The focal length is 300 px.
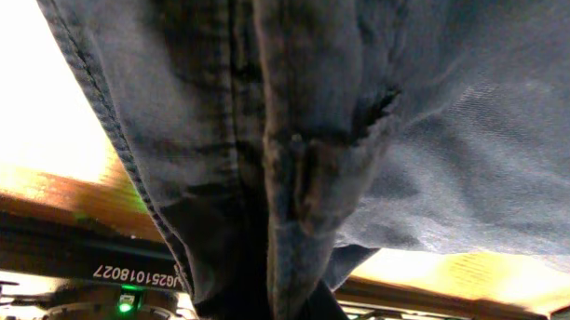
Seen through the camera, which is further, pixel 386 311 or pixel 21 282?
pixel 386 311

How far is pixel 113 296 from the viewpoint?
16.7 cm

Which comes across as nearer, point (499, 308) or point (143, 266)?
point (143, 266)

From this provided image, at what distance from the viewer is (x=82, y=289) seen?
0.161m

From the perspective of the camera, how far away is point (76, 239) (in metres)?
0.156

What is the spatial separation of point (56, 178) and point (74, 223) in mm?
37

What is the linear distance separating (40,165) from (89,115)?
40 mm

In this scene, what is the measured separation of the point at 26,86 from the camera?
99mm

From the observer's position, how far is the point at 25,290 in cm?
15.6

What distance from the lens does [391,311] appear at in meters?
0.300

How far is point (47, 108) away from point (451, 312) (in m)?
0.422

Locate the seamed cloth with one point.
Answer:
(293, 152)

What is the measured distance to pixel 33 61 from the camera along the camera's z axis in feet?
0.305

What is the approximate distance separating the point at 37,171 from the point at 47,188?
0.012 meters

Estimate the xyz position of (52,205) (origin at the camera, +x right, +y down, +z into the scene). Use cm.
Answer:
(-11.3, 2.2, 14.5)

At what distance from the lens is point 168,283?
0.557 ft

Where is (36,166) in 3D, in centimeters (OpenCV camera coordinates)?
(-10.5, 0.3, 12.6)

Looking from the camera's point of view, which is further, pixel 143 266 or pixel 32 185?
pixel 143 266
